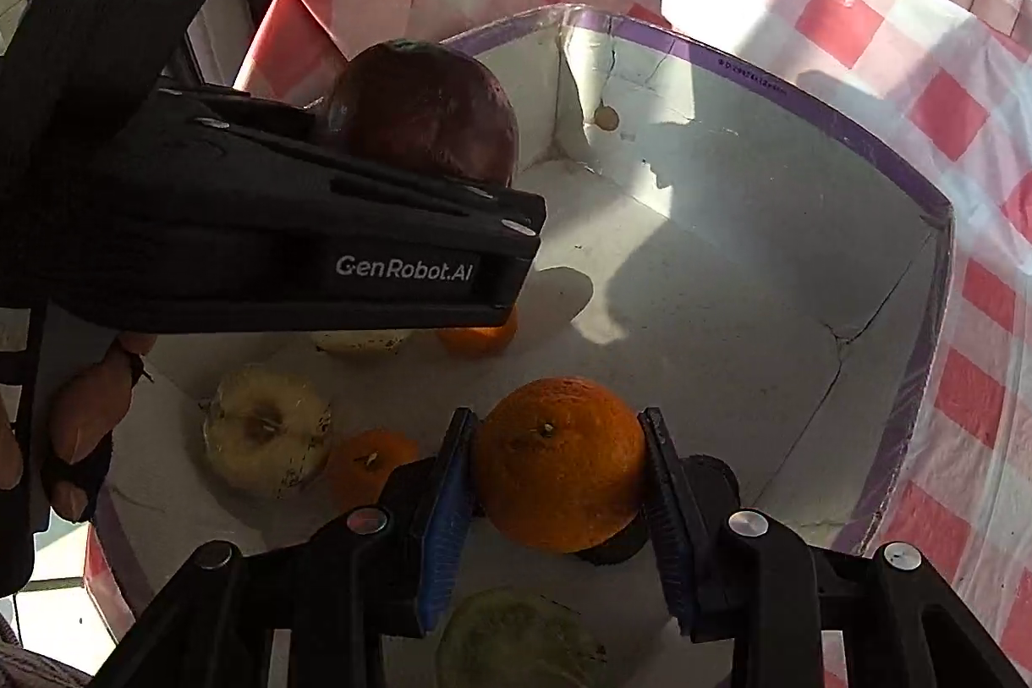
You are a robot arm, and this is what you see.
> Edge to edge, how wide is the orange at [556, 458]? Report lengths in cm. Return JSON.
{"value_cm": 3.5}
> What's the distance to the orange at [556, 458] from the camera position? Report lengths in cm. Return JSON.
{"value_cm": 9.5}
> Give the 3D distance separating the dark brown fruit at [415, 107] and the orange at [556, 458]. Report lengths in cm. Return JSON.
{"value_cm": 8.7}
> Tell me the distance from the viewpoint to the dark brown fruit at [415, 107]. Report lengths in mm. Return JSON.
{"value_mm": 118}
